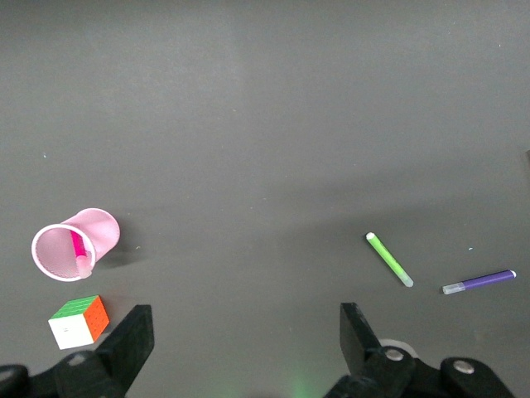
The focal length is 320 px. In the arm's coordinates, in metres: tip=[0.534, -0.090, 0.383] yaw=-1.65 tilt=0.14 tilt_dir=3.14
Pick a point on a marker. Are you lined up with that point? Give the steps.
Marker: pixel (373, 240)
Going straight down, the gripper lands at: (258, 188)
Error right in the image ≈ 0.197 m
Error up in the image ≈ -0.095 m
Image right, in the arm's axes = (cos(yaw), sin(yaw)) = (cos(-1.65), sin(-1.65)) = (-0.079, -0.997)
Image up, in the arm's axes = (-sin(yaw), cos(yaw)) = (0.997, -0.079)
Move = error right · image right + error up · image up = 0.197 · (-0.079, -0.997) + (-0.095) · (0.997, -0.079) = (-0.110, -0.189) m
New position = tip + move = (0.534, -0.090) + (-0.110, -0.189) = (0.424, -0.279) m
Distance to move = √((-0.110)² + (-0.189)²) = 0.219 m
Lined up (within 0.02 m)? 0.219 ≥ 0.02, so no
